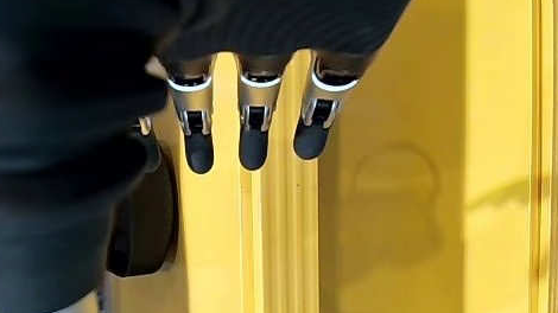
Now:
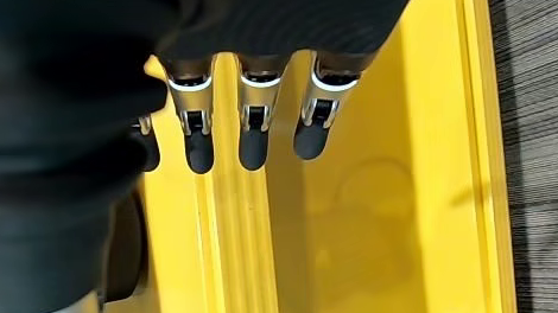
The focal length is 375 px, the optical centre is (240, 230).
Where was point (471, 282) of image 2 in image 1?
[517, 282]
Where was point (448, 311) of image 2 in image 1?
[486, 310]
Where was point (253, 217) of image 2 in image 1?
[300, 196]
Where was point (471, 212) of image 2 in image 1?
[526, 207]
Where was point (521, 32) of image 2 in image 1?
out of view
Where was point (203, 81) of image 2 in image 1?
on the gripper
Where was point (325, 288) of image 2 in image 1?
[352, 276]
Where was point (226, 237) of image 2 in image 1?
[269, 216]
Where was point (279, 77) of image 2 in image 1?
on the gripper
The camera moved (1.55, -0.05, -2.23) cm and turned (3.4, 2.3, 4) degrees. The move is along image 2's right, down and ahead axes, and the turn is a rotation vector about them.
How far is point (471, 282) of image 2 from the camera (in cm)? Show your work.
In image 1: (517, 282)
Lens distortion: small
Without the rotation = (517, 282) rotated by (-3.4, -2.3, -4) degrees = (500, 284)
Parallax in x = 500 - 471 = 29 px
Pixels from centre = 500 - 240 = 260 px
Depth = (focal length · move right - pixels from centre · move ahead) / parallax = (375 · 1.55 - 260 · (-2.23)) / 29 = (581.25 - (-579.8)) / 29 = 1161.05 / 29 = 40.0 cm
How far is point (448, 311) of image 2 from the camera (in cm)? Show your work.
In image 1: (486, 310)
Lens distortion: small
Without the rotation = (486, 310) rotated by (-3.4, -2.3, -4) degrees = (474, 314)
Parallax in x = 474 - 448 = 26 px
Pixels from centre = 474 - 240 = 234 px
Depth = (focal length · move right - pixels from centre · move ahead) / parallax = (375 · 1.55 - 234 · (-2.23)) / 26 = (581.25 - (-521.82)) / 26 = 1103.07 / 26 = 42.4 cm
